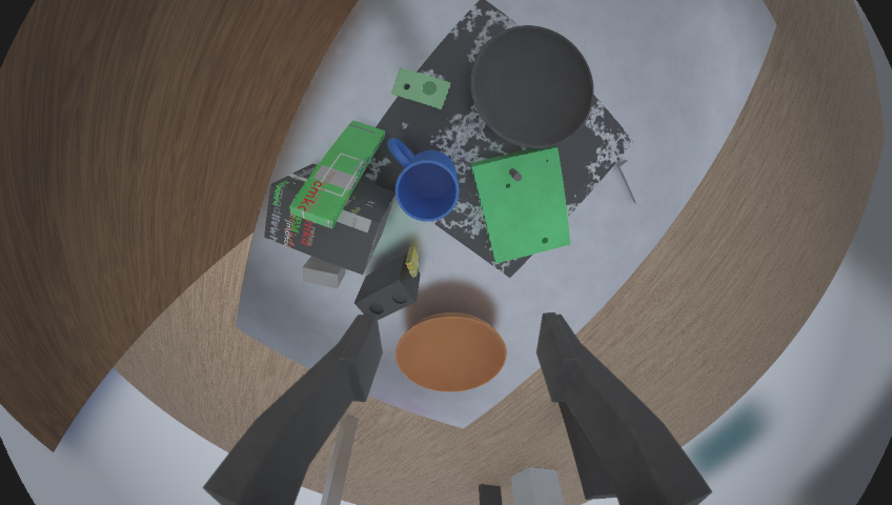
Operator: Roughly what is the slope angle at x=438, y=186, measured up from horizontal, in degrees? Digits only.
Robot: 0
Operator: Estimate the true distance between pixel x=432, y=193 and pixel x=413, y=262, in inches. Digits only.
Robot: 3.9
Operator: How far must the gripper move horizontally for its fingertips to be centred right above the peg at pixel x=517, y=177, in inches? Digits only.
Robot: 3.2
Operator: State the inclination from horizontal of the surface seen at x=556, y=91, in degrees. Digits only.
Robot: 25
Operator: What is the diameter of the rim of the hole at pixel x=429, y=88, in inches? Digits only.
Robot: 0.7
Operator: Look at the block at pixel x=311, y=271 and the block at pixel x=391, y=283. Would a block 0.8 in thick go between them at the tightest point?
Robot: yes
